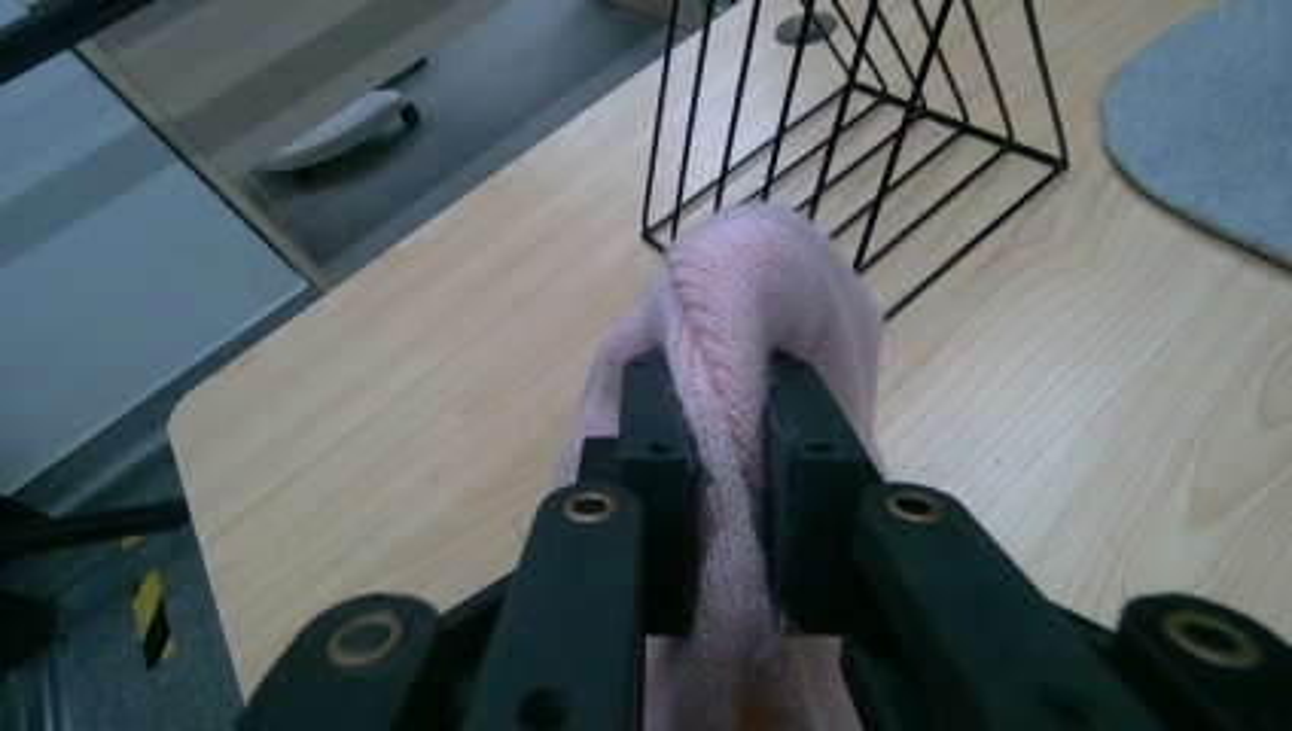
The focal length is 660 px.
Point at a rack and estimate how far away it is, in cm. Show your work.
Pixel: (876, 123)
Edge pixels: (650, 158), (1068, 158)
Size in pixels = 1068 - 650 = 418 px
Real size ≈ 25.8 cm
Distance from the camera = focal length * real size / size in pixels = 660 * 25.8 / 418 = 40.7 cm
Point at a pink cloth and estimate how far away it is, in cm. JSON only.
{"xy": [757, 293], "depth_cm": 10.6}
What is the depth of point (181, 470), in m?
0.42
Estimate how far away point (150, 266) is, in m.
1.20
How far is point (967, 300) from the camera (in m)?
0.34
